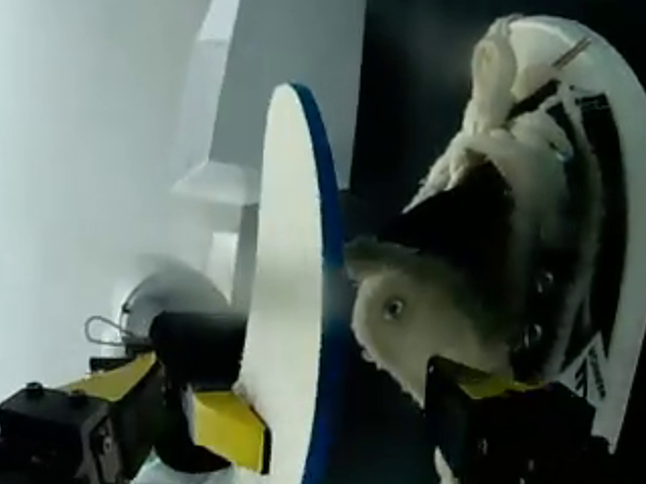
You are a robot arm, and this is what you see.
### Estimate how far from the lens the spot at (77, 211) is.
Roughly 133.1 centimetres.

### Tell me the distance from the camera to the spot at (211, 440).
15.4 centimetres.

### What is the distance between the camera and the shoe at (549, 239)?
12.8 centimetres or so.

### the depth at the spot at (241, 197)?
61.9 centimetres or so.

